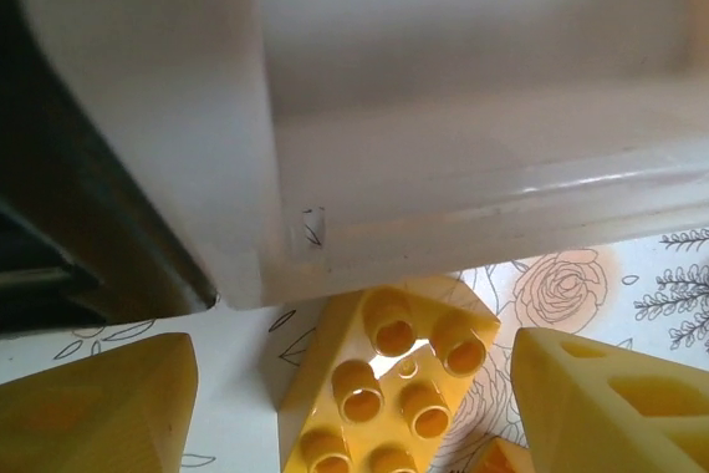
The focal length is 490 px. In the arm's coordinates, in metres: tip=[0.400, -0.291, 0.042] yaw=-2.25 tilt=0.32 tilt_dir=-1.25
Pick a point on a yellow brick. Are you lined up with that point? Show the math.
Yellow brick: at (384, 393)
Spot straight below the gripper: (351, 345)
Gap right in the picture ≈ 0.007 m
Gap up in the picture ≈ -0.012 m
Picture right, in the arm's axes = (cos(yaw), sin(yaw)) = (cos(-2.25), sin(-2.25)) = (-0.628, -0.778)
Picture up, in the arm's axes = (-sin(yaw), cos(yaw)) = (0.778, -0.628)
Move = gap right × picture right + gap up × picture up = 0.007 × (-0.628, -0.778) + (-0.012) × (0.778, -0.628) = (-0.014, 0.002) m
Goal = tip + move = (0.400, -0.291) + (-0.014, 0.002) = (0.386, -0.289) m
Length of the move = √((-0.014)² + 0.002²) = 0.014 m
Lined up (within 0.02 m)? 0.014 < 0.02, so yes
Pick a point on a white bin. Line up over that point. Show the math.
White bin: at (465, 24)
Spot straight below the gripper: (351, 345)
Gap right in the picture ≈ 0.028 m
Gap up in the picture ≈ 0.064 m
Picture right, in the arm's axes = (cos(yaw), sin(yaw)) = (cos(-2.25), sin(-2.25)) = (-0.628, -0.778)
Picture up, in the arm's axes = (-sin(yaw), cos(yaw)) = (0.778, -0.628)
Move = gap right × picture right + gap up × picture up = 0.028 × (-0.628, -0.778) + 0.064 × (0.778, -0.628) = (0.032, -0.062) m
Goal = tip + move = (0.400, -0.291) + (0.032, -0.062) = (0.432, -0.353) m
Length of the move = √(0.032² + (-0.062)²) = 0.070 m
Lined up already (within 0.02 m)? 0.070 ≥ 0.02, so no
